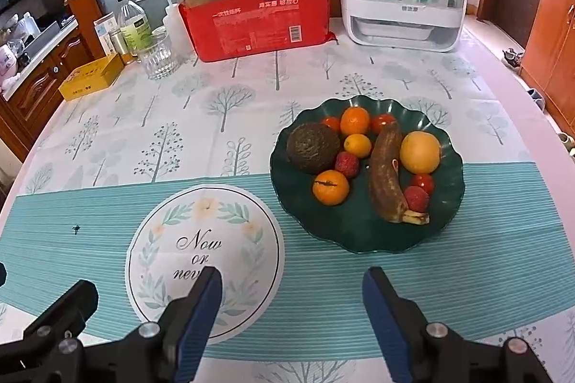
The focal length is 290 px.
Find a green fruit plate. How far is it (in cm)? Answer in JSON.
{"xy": [351, 224], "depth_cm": 31.6}
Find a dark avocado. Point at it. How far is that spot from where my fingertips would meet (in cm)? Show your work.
Where the fingertips would meet: at (294, 276), depth ≈ 12.9 cm
Dark avocado: at (313, 145), depth ≈ 32.2 cm
Forward = object depth - fingertip depth = 32.2 - 12.9 = 19.3 cm
Right of the fingertips ≈ 2.3 cm
Down from the fingertips ≈ -9.2 cm
Total distance = √(forward² + right² + down²) = √(19.3² + 2.3² + (-9.2)²) = 21.5 cm
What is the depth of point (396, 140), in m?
0.33
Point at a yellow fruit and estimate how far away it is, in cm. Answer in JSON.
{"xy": [420, 150], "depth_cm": 31.8}
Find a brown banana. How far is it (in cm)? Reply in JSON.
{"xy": [385, 193], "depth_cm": 29.5}
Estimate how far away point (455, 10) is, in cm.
42.1
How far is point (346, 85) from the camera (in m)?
0.47
